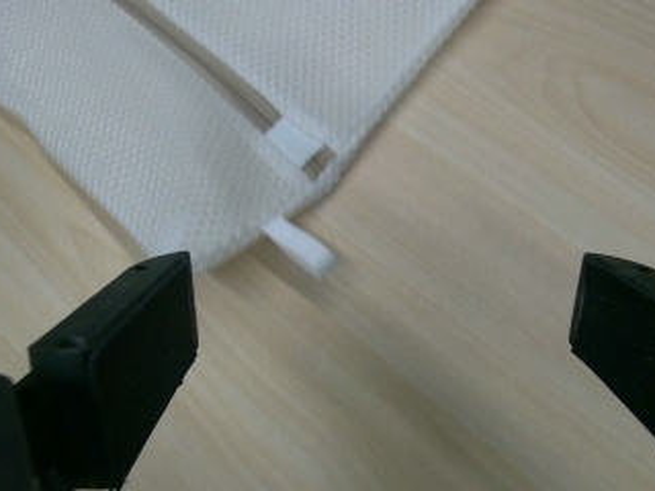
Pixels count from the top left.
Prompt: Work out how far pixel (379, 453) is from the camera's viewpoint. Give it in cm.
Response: Estimated at 15.8 cm.

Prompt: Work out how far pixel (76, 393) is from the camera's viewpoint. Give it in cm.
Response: Estimated at 6.3 cm.

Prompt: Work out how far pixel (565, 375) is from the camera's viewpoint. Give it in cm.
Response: Estimated at 15.8 cm.

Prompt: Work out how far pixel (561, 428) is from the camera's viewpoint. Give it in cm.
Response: Estimated at 15.3 cm.

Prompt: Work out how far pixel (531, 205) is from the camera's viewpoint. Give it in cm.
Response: Estimated at 17.7 cm.

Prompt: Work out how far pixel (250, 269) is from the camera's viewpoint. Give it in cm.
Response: Estimated at 18.4 cm.

